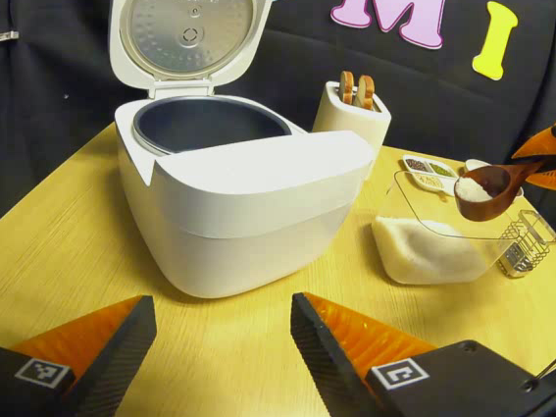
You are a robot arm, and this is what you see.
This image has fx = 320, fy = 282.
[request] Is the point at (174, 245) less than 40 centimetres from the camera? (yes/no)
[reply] Yes.
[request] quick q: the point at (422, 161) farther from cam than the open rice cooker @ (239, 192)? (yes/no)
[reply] Yes.
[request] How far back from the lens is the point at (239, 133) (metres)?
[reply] ~0.46 metres.
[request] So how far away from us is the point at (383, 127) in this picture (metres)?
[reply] ~0.53 metres.
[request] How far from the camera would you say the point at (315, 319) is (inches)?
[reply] ~5 inches.
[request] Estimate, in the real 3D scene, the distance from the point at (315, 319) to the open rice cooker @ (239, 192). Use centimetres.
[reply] ~12 centimetres.
